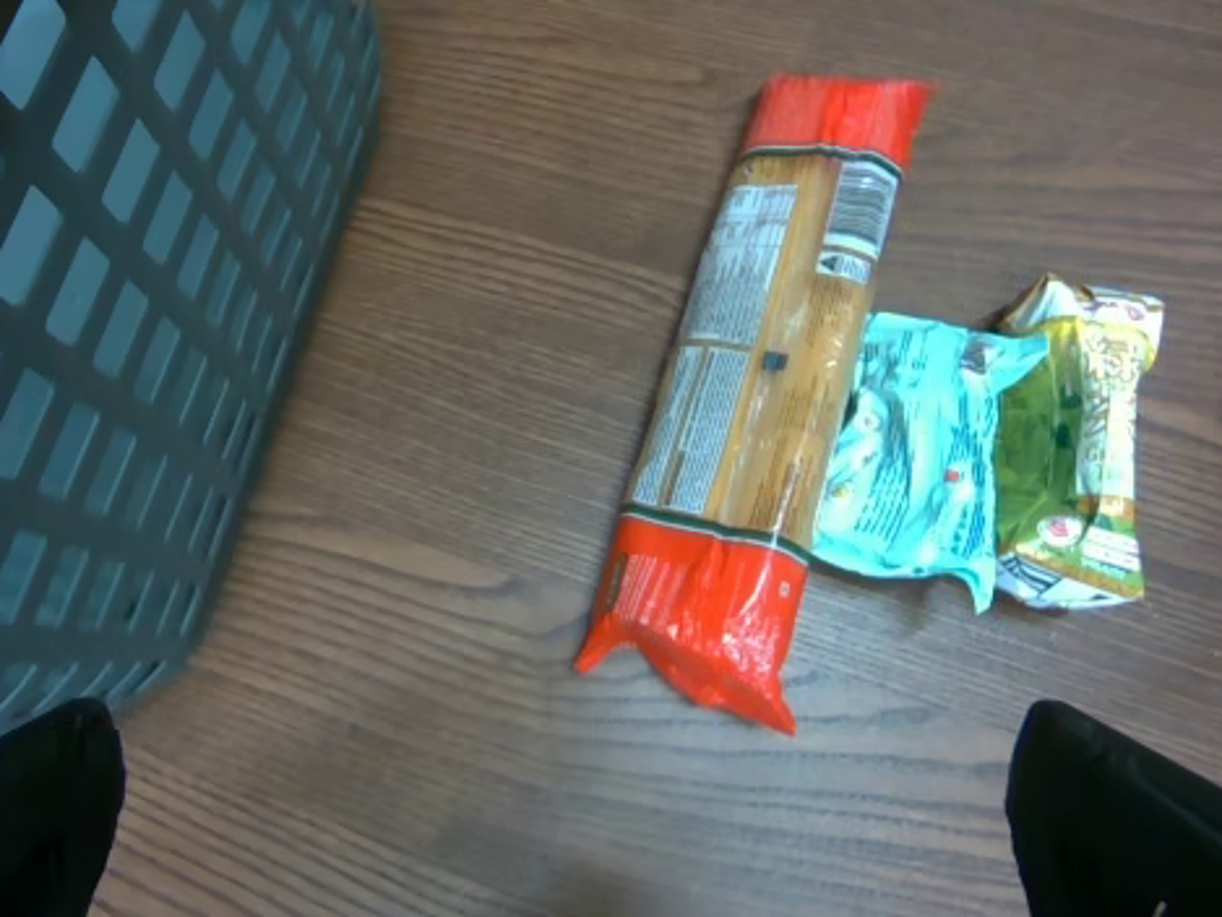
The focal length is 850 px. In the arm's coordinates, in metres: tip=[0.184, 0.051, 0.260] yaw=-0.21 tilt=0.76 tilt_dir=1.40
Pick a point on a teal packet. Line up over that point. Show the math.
Teal packet: pixel (902, 522)
Where the gripper would land: (571, 727)
Offset right in the image ~ 0.133 m
Offset up in the image ~ 0.078 m
Image right, in the arm's axes = (cos(yaw), sin(yaw)) = (cos(-0.21), sin(-0.21)) = (0.978, -0.208)
Image up, in the arm's axes = (-sin(yaw), cos(yaw)) = (0.208, 0.978)
Move = offset right * image right + offset up * image up = 0.133 * (0.978, -0.208) + 0.078 * (0.208, 0.978) = (0.146, 0.049) m
Target = tip + move = (0.184, 0.051) + (0.146, 0.049) = (0.330, 0.100) m
Distance to move = sqrt(0.146**2 + 0.049**2) = 0.154 m
Lined up before moving (within 0.02 m)? 0.154 >= 0.02, so no
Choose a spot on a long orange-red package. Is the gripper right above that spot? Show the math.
Long orange-red package: pixel (707, 569)
Where the gripper would land: (571, 727)
Offset right in the image ~ 0.053 m
Offset up in the image ~ 0.058 m
Image right, in the arm's axes = (cos(yaw), sin(yaw)) = (cos(-0.21), sin(-0.21)) = (0.978, -0.208)
Image up, in the arm's axes = (-sin(yaw), cos(yaw)) = (0.208, 0.978)
Move = offset right * image right + offset up * image up = 0.053 * (0.978, -0.208) + 0.058 * (0.208, 0.978) = (0.064, 0.046) m
Target = tip + move = (0.184, 0.051) + (0.064, 0.046) = (0.248, 0.097) m
Distance to move = sqrt(0.064**2 + 0.046**2) = 0.079 m
Lined up (within 0.02 m)? 0.079 >= 0.02, so no
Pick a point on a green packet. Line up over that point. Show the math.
Green packet: pixel (1072, 564)
Where the gripper would land: (571, 727)
Offset right in the image ~ 0.188 m
Offset up in the image ~ 0.058 m
Image right, in the arm's axes = (cos(yaw), sin(yaw)) = (cos(-0.21), sin(-0.21)) = (0.978, -0.208)
Image up, in the arm's axes = (-sin(yaw), cos(yaw)) = (0.208, 0.978)
Move = offset right * image right + offset up * image up = 0.188 * (0.978, -0.208) + 0.058 * (0.208, 0.978) = (0.196, 0.018) m
Target = tip + move = (0.184, 0.051) + (0.196, 0.018) = (0.380, 0.069) m
Distance to move = sqrt(0.196**2 + 0.018**2) = 0.197 m
Lined up before moving (within 0.02 m)? 0.197 >= 0.02, so no
